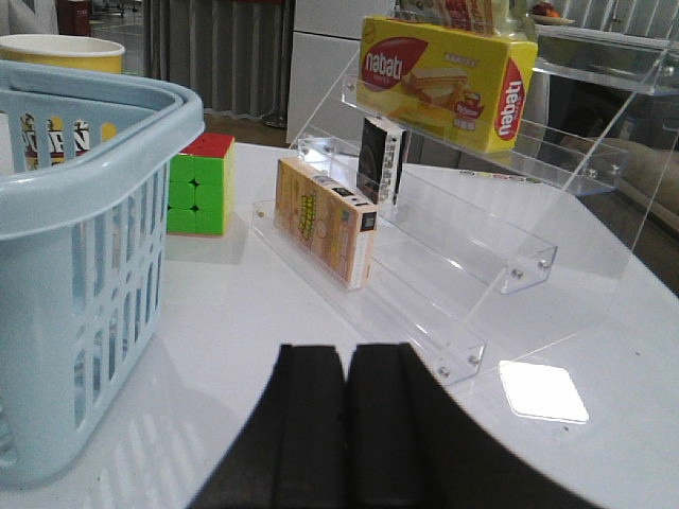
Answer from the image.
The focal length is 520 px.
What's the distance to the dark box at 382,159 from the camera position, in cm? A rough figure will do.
48

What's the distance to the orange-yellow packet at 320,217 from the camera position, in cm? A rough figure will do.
51

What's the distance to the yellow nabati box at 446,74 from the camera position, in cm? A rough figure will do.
47

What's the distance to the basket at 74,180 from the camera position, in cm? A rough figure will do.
20

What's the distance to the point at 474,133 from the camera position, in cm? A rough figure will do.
45

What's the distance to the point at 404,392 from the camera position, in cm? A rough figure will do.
9

